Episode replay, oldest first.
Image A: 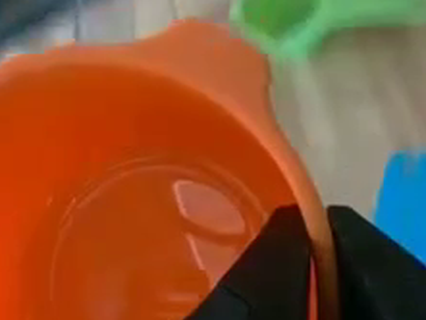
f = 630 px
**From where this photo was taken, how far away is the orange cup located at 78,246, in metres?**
0.140

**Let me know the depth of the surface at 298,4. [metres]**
0.435

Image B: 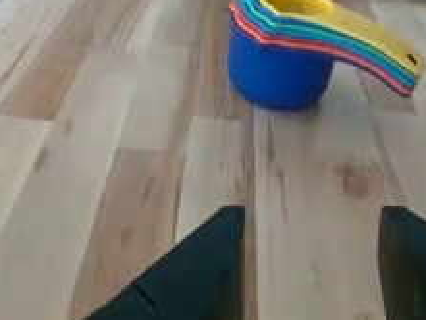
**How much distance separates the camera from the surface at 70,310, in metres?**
0.296

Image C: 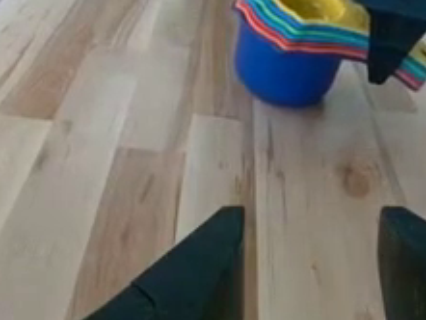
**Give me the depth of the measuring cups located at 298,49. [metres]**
0.423

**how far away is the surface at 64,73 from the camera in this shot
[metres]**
0.470

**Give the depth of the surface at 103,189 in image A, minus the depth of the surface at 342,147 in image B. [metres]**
-0.296

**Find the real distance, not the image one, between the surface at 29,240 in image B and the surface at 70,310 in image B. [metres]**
0.053

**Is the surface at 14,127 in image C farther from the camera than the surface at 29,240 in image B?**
Yes.

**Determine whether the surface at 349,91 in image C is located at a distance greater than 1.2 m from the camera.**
No.

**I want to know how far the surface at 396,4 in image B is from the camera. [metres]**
0.692

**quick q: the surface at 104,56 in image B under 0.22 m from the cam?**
No.

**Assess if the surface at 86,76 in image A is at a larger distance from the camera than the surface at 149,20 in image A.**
No.

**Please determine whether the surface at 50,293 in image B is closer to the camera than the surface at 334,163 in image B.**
Yes.

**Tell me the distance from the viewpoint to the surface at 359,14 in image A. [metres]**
0.395

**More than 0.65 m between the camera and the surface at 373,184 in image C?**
No.

